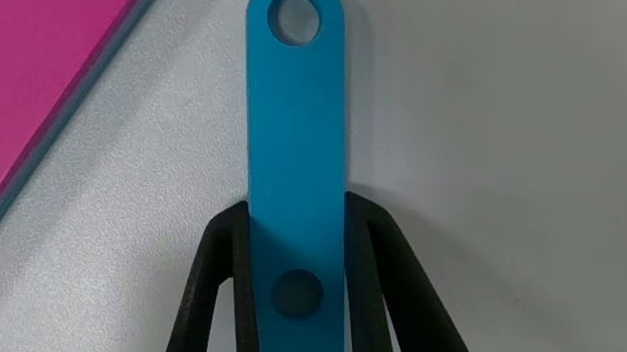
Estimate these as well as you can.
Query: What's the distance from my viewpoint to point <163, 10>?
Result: Approx. 0.125 metres.
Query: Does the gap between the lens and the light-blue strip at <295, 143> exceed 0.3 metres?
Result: No.
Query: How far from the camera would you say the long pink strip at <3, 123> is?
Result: Approx. 0.111 metres.
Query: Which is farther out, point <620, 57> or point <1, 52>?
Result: Point <620, 57>.
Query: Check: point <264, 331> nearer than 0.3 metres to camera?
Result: Yes.
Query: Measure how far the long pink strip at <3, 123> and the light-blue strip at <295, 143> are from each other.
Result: Approx. 0.052 metres.
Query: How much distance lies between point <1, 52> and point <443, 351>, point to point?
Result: Approx. 0.089 metres.
